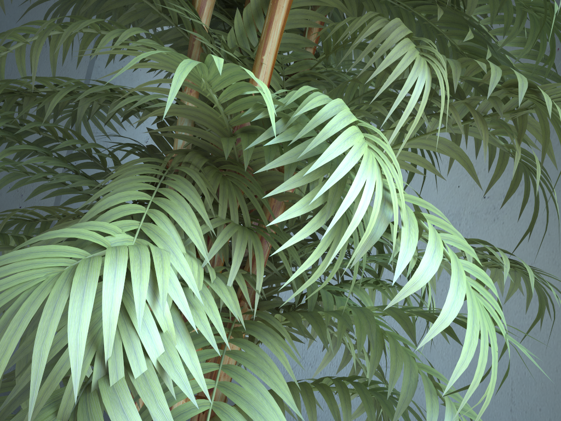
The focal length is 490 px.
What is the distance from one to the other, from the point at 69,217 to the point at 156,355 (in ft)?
1.02

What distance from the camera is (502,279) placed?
2.27ft

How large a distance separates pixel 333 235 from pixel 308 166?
63 mm

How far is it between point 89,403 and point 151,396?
36 mm

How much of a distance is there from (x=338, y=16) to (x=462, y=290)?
797 mm

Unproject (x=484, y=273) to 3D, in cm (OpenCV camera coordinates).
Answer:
(18, 6, 43)

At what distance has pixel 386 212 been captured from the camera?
1.33 ft

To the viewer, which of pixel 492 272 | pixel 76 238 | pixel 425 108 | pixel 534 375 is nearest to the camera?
pixel 76 238

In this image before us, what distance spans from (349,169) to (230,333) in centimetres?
23

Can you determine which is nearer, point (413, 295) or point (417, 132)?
point (417, 132)

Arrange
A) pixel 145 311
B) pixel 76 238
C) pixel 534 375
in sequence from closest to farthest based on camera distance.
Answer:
1. pixel 145 311
2. pixel 76 238
3. pixel 534 375

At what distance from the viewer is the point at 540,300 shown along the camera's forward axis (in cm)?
62

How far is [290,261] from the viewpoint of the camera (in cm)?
53

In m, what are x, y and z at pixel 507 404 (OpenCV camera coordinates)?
(0.66, 0.56, 1.41)

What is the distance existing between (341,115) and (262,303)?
320 mm

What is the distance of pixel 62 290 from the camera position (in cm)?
29

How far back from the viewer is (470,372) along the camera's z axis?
1.45 meters

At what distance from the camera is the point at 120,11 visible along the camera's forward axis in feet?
2.84

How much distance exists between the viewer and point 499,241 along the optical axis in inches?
58.2

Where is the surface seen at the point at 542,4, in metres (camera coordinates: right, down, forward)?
(0.32, -0.25, 0.59)

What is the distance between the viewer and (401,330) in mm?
1547

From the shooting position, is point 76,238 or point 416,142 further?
point 416,142

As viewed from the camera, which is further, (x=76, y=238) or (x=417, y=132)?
(x=417, y=132)
